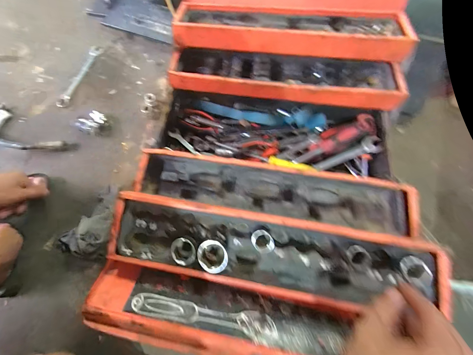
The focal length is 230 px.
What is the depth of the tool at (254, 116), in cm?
53.5
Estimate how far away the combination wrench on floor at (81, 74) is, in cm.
68.5
